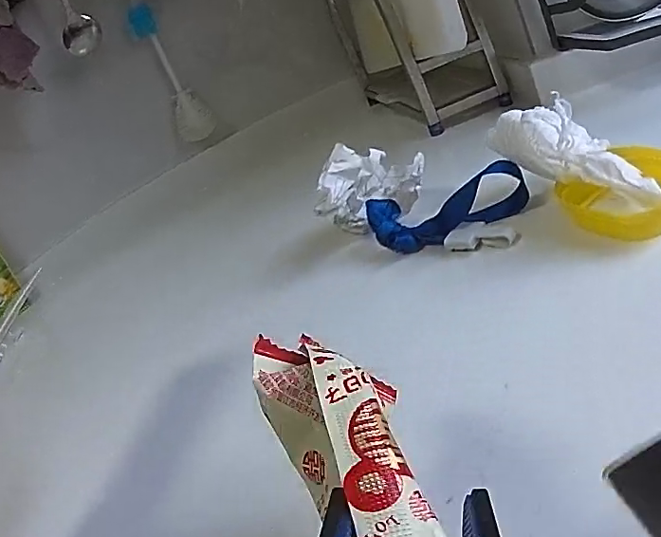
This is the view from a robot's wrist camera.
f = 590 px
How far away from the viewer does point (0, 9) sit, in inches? 19.5 inches
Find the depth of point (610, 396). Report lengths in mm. 188 millimeters
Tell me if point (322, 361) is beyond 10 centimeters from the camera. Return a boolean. true
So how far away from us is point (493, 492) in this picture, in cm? 17.7 centimeters
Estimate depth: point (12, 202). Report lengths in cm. 66.1 centimeters
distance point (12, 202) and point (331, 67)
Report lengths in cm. 42.4 centimeters
